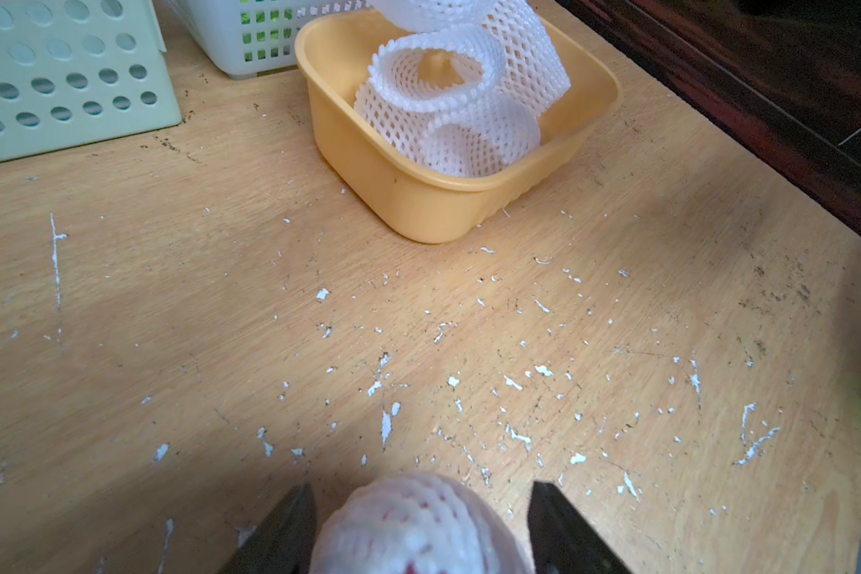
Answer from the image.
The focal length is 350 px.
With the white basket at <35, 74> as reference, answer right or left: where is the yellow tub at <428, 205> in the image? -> right
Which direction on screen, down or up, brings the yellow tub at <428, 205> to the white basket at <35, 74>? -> up
